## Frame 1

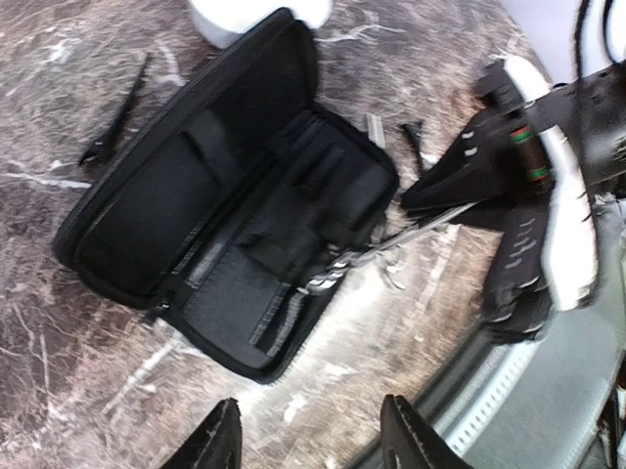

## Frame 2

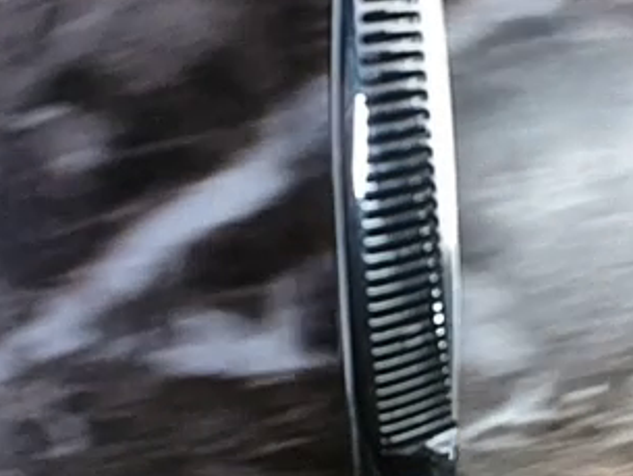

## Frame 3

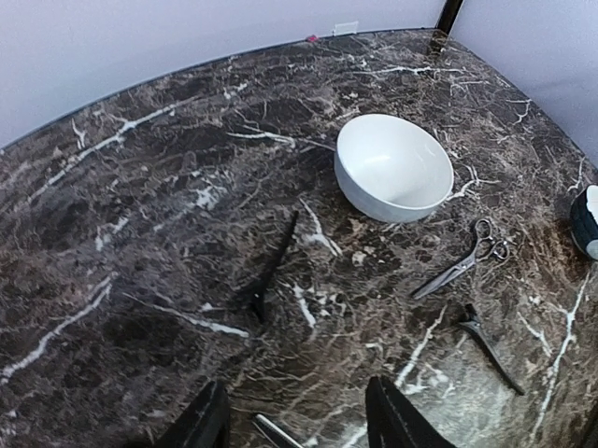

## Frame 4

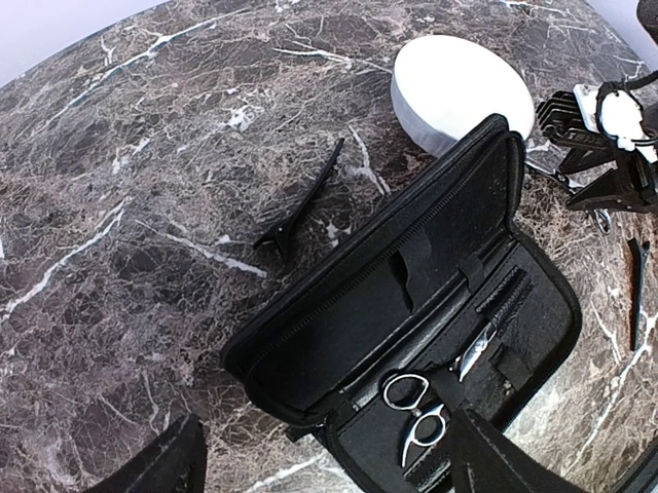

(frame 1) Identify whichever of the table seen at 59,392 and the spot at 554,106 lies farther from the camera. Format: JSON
{"result": "table seen at 59,392"}
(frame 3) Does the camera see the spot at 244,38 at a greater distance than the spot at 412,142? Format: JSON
{"result": true}
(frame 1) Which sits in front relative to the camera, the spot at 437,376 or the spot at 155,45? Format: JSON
{"result": "spot at 155,45"}
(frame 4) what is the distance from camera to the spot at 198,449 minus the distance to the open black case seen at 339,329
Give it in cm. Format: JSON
{"result_cm": -9.9}
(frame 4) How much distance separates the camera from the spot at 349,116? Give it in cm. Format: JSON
{"result_cm": 29.2}
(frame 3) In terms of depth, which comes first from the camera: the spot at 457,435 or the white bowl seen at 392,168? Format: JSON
{"result": "spot at 457,435"}
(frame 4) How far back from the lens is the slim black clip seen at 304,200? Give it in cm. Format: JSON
{"result_cm": 25.2}
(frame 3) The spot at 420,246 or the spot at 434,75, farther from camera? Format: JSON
{"result": "spot at 434,75"}
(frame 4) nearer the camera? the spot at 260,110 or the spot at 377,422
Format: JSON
{"result": "spot at 377,422"}
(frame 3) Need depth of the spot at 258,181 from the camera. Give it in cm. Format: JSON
{"result_cm": 33.1}
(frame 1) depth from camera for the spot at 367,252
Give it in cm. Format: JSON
{"result_cm": 26.8}
